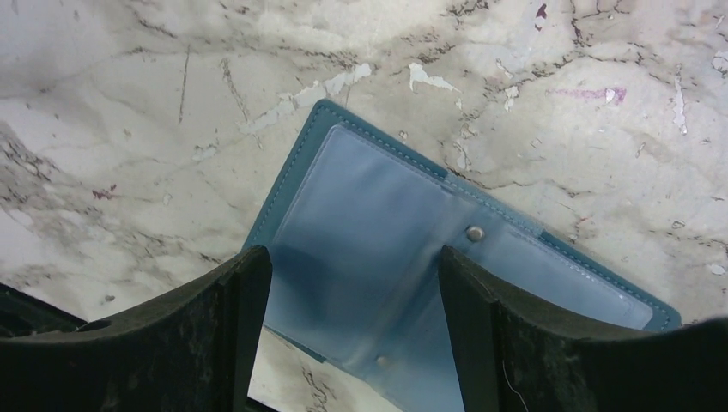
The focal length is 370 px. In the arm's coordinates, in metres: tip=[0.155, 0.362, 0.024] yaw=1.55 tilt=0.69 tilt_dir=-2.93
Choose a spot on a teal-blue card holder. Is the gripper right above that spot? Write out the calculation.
Teal-blue card holder: at (386, 232)
Going straight down, the gripper lands at: (358, 248)
Error right in the picture ≈ 0.013 m
Error up in the picture ≈ 0.007 m
Picture right, in the arm's axes = (cos(yaw), sin(yaw)) = (cos(1.55), sin(1.55)) = (0.021, 1.000)
Picture up, in the arm's axes = (-sin(yaw), cos(yaw)) = (-1.000, 0.021)
Move = error right * picture right + error up * picture up = 0.013 * (0.021, 1.000) + 0.007 * (-1.000, 0.021) = (-0.007, 0.013) m
Target = tip + move = (0.155, 0.362) + (-0.007, 0.013) = (0.148, 0.375) m
Distance to move = sqrt((-0.007)^2 + 0.013^2) = 0.015 m
Lined up (within 0.02 m)? 0.015 < 0.02, so yes
